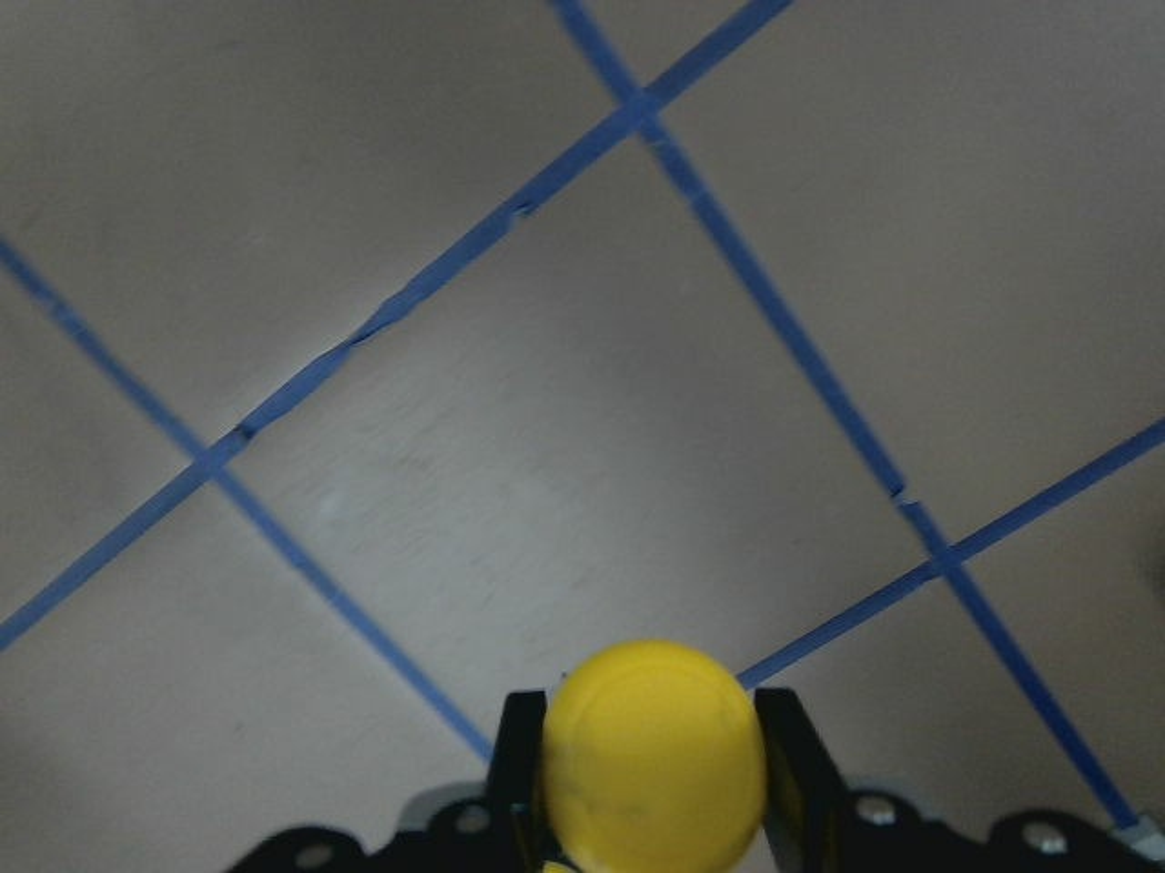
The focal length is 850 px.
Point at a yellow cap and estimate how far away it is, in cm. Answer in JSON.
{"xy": [652, 750], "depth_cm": 13.7}
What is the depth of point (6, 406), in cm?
37.7
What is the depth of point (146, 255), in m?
0.351
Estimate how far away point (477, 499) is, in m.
0.384
